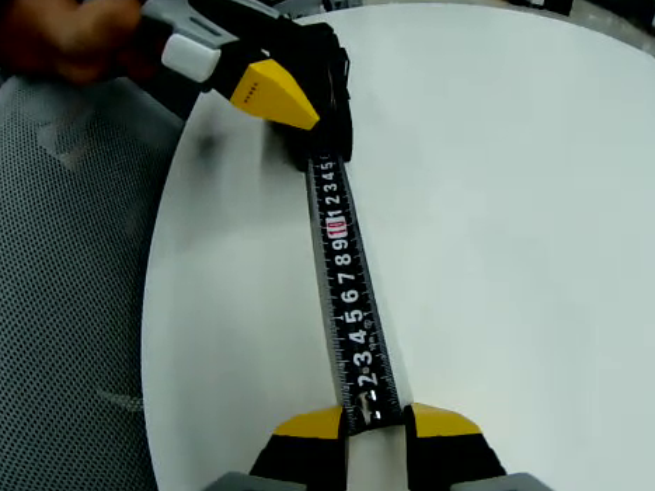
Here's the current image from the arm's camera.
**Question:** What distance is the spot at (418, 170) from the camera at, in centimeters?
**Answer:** 18.6 cm

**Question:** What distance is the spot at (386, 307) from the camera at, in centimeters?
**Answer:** 14.6 cm

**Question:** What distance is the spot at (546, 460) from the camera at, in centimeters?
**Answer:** 8.6 cm

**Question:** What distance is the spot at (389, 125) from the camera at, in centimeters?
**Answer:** 21.4 cm

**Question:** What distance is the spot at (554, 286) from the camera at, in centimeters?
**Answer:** 12.9 cm

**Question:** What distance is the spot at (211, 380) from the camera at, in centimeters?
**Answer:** 14.5 cm

